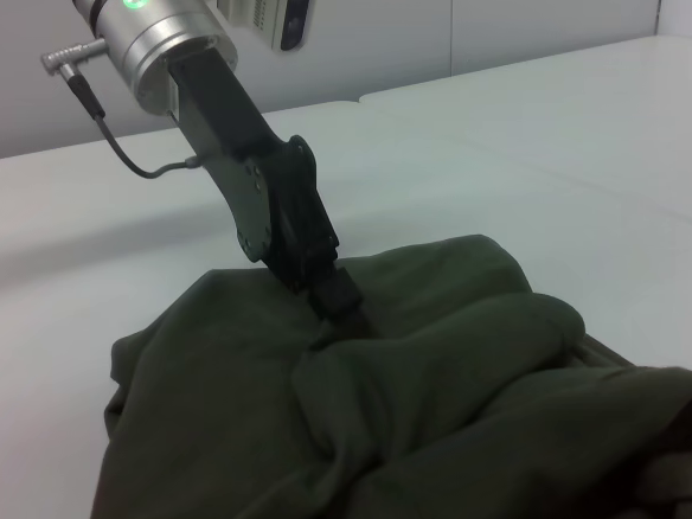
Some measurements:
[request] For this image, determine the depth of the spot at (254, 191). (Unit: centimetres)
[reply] 35.9
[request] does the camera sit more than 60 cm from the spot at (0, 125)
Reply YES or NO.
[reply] YES.
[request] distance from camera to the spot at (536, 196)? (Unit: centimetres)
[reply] 59.7
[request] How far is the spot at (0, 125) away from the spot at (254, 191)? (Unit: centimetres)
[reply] 56.3
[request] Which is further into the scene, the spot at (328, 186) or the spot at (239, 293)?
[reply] spot at (328, 186)
